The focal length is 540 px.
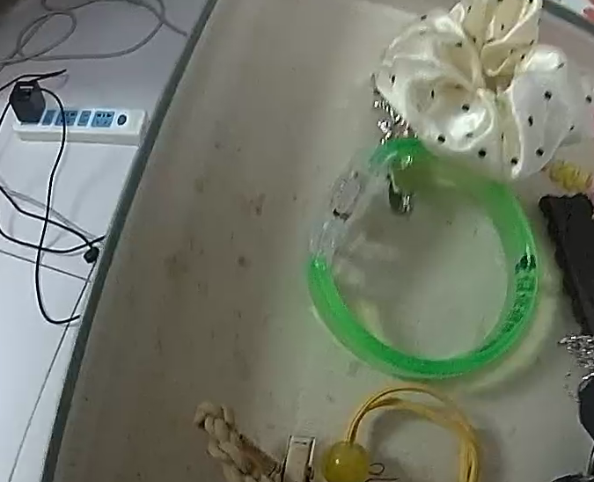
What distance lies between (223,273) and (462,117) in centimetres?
9.1

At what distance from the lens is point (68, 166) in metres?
0.861

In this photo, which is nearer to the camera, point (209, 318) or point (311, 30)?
point (209, 318)

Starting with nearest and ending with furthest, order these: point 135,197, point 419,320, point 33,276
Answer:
point 135,197, point 419,320, point 33,276

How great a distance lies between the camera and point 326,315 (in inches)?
6.50

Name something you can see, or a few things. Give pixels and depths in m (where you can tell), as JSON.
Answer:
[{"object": "cream dotted scrunchie", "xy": [483, 79], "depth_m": 0.190}, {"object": "power strip", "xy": [78, 123], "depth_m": 0.877}, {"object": "shallow beige tray", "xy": [193, 264], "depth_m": 0.169}, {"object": "yellow hair tie", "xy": [413, 466]}, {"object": "green bangle", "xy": [421, 273]}, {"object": "braided rope bracelet", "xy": [245, 466]}]

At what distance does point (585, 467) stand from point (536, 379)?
0.038 metres

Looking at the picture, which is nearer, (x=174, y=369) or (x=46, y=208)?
(x=174, y=369)

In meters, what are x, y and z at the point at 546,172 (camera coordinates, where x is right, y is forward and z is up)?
(0.104, 0.213, 0.033)

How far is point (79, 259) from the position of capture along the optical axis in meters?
0.800

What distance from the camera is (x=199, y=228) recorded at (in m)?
0.174

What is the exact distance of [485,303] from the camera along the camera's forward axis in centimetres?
18.1

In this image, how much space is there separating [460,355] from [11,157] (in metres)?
0.890

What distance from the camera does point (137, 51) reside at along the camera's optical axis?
993 mm

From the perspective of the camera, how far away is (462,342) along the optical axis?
174mm

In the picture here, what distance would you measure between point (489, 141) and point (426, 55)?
38mm

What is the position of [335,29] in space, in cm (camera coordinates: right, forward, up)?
(1.7, 22.8, 9.5)

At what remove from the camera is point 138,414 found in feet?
0.479
